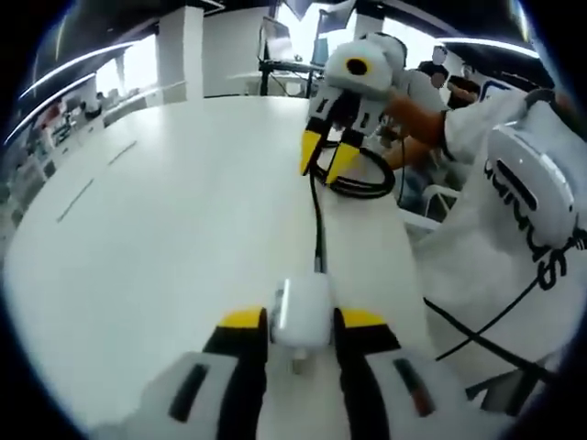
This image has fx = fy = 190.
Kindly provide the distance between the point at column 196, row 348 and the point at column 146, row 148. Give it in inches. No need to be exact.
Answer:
17 in or so.
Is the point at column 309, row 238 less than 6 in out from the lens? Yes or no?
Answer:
no
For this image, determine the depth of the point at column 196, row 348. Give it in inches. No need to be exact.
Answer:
Looks like 4 in.
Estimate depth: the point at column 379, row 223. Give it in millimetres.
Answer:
Estimated at 211 mm.
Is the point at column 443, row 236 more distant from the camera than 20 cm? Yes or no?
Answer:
yes
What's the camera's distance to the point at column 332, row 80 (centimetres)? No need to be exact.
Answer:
About 19 cm from the camera.
